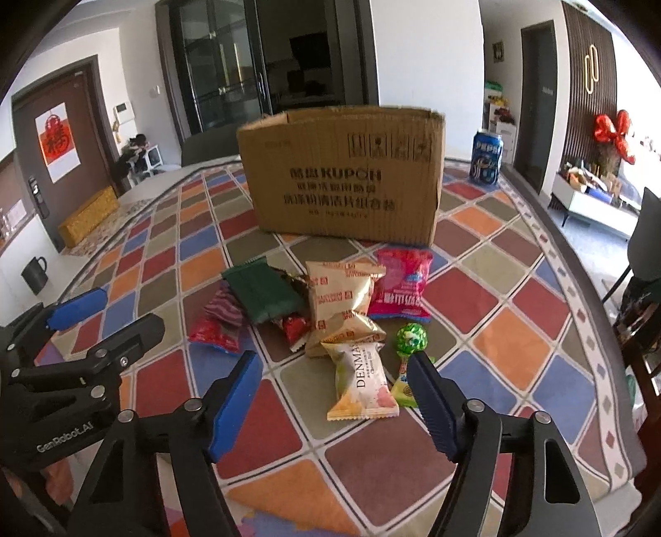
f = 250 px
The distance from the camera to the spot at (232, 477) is 12.9 centimetres.
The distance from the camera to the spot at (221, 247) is 34.1 centimetres.
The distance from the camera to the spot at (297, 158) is 25.1 centimetres.
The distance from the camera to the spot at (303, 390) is 18.4 centimetres.
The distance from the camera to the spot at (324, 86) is 271.3 centimetres.
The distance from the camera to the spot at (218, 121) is 151.4 centimetres.
